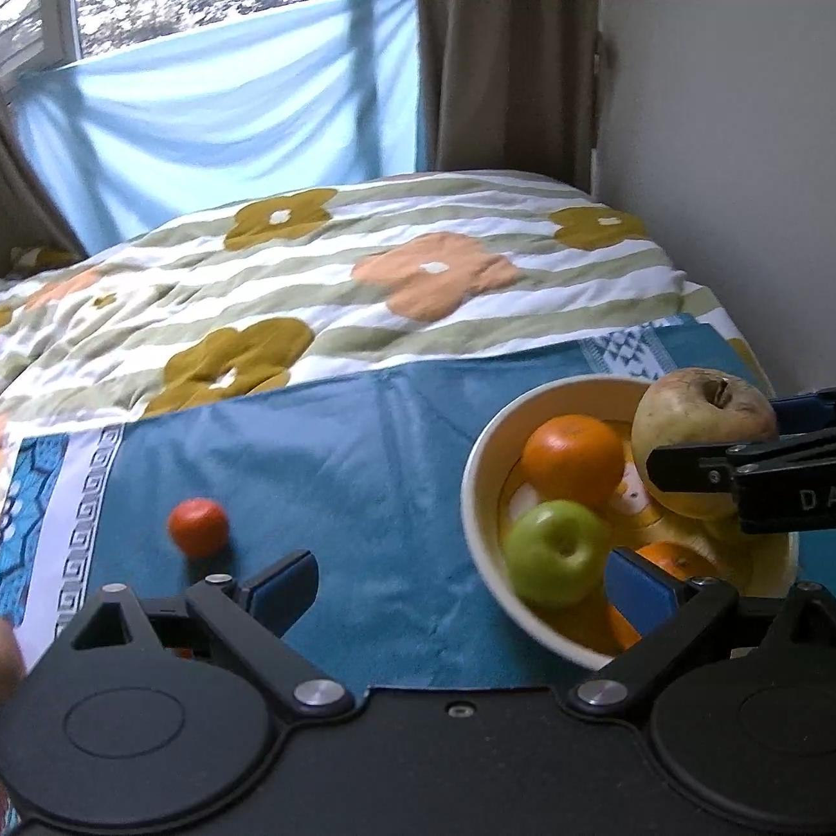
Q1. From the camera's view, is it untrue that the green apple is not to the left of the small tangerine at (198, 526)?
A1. No.

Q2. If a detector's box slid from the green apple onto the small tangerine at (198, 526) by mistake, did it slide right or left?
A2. Left.

